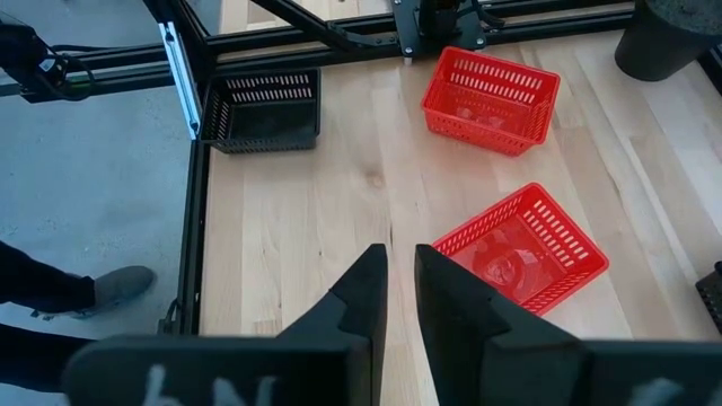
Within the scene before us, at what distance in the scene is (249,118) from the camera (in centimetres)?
53.3

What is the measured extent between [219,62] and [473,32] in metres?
0.39

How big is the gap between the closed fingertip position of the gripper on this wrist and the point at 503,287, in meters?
0.35

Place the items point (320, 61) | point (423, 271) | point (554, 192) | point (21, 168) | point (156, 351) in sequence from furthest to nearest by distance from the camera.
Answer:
1. point (21, 168)
2. point (320, 61)
3. point (554, 192)
4. point (423, 271)
5. point (156, 351)

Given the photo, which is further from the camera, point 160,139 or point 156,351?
point 160,139

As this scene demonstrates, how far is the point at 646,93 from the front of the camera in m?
0.51

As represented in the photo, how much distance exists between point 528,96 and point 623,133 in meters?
0.13

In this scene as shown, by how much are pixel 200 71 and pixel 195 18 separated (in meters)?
0.07

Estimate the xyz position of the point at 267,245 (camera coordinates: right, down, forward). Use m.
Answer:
(-0.113, 0.052, 0.456)

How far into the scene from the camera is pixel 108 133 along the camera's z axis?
150.2cm

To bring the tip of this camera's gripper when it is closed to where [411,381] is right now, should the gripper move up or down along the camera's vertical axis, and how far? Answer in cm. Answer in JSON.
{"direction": "down", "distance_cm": 16.9}

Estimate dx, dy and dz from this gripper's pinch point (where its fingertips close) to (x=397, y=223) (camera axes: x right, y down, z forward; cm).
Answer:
(3.7, 0.7, 34.9)

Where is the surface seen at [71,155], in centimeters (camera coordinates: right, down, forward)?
(-116.7, -19.6, 147.6)

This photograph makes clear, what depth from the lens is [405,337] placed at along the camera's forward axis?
1.321ft

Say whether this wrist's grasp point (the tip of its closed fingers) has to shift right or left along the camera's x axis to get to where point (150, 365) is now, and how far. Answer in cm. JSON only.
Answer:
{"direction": "left", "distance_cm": 3.1}

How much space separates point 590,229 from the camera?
438 mm

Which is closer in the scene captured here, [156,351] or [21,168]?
[156,351]

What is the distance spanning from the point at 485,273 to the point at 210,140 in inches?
14.84

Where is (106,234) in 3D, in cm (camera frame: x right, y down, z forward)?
(-91.9, 11.1, 132.4)

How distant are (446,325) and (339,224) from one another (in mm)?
388

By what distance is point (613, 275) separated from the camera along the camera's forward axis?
41.5cm

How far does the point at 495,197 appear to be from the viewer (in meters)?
0.46

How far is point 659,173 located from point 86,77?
0.83 metres

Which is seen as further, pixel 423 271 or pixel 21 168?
pixel 21 168

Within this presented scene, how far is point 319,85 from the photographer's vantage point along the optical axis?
49.3 centimetres

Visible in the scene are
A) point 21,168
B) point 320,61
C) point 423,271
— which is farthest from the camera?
point 21,168

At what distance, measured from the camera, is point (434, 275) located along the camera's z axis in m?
0.09
